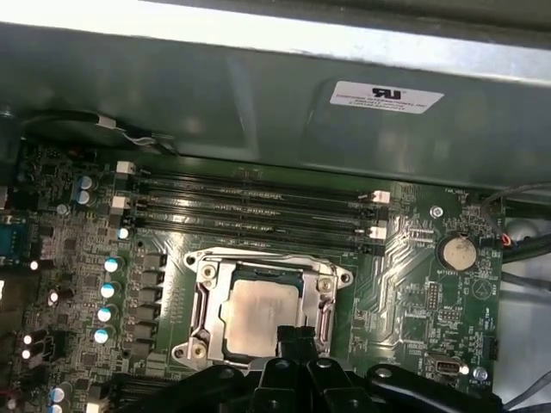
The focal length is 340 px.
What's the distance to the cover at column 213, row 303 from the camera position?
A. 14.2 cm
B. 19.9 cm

B

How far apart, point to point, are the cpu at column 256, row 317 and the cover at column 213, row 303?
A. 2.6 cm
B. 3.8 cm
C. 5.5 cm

A

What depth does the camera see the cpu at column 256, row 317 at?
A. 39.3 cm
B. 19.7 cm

B

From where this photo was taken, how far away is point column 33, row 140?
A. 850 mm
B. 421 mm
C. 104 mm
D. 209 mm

D

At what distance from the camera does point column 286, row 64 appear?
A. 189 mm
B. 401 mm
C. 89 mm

C

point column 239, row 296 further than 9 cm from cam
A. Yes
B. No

A

